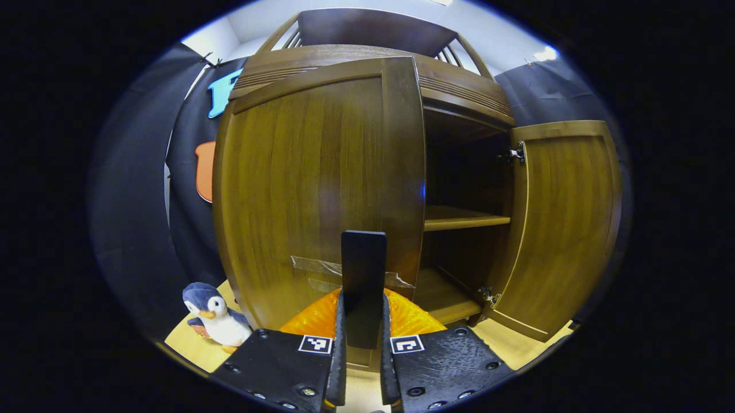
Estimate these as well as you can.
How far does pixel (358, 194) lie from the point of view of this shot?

142 millimetres

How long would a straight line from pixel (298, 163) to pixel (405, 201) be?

98 millimetres

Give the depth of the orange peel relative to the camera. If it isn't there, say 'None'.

None

